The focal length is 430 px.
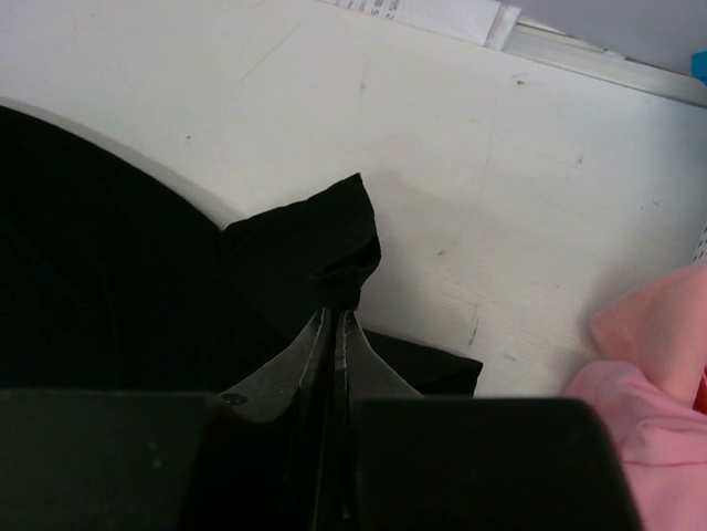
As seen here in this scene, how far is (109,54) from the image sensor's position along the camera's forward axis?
1.478 feet

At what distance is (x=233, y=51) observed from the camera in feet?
1.375

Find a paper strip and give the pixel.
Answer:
(442, 13)

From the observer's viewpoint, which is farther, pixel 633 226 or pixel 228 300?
pixel 228 300

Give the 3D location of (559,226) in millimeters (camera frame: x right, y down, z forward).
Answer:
(161, -36, 336)

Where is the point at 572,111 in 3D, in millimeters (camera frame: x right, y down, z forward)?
(176, -130, 346)

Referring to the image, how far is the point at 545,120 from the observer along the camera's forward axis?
34.9 centimetres

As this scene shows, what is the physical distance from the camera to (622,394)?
9.30 inches

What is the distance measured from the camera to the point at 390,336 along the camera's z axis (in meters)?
0.349

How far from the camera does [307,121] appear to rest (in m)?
0.393

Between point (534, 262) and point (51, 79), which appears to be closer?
point (534, 262)

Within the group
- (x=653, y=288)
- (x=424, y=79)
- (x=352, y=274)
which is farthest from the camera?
(x=424, y=79)

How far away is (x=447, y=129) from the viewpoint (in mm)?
365

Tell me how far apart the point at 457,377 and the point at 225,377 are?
0.194 m

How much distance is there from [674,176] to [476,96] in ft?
0.535

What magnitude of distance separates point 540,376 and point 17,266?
50.2 centimetres

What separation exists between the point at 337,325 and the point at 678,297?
0.709 feet

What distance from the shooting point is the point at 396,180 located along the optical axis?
1.208ft
